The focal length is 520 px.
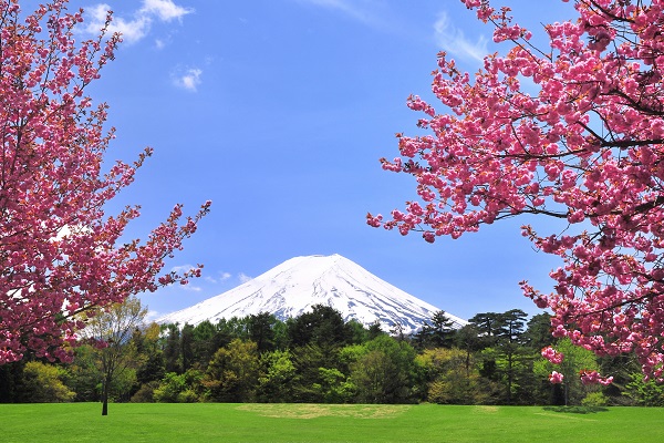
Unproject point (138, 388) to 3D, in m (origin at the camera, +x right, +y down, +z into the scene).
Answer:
(-21.95, 18.93, 58.66)

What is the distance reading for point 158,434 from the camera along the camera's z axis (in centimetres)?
2364

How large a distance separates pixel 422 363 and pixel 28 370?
38465 millimetres

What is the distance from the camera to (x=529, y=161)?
6055mm

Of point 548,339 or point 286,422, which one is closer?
point 286,422

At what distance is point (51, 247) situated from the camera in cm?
850

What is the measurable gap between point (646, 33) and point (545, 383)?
5501cm

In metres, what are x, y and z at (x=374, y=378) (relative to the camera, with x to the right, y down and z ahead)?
(3.98, 14.61, 48.16)

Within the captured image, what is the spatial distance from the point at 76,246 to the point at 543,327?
206 feet

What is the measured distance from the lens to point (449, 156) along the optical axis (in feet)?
21.4

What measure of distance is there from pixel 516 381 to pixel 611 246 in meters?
53.3

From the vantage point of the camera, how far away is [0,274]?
8.29m

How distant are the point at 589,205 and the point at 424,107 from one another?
9.56 feet

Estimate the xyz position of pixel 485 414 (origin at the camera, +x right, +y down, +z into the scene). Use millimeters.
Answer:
(10896, 13728, 36688)

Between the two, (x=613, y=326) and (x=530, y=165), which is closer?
(x=530, y=165)

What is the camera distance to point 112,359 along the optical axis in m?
29.3

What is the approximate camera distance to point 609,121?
17.0 ft

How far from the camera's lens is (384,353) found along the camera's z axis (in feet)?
161

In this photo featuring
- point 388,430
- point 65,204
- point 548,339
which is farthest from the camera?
point 548,339

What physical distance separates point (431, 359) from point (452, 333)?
12.6 metres

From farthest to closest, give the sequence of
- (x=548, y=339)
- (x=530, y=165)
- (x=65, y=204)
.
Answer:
(x=548, y=339)
(x=65, y=204)
(x=530, y=165)

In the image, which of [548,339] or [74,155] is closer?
[74,155]

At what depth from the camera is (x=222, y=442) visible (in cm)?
2123
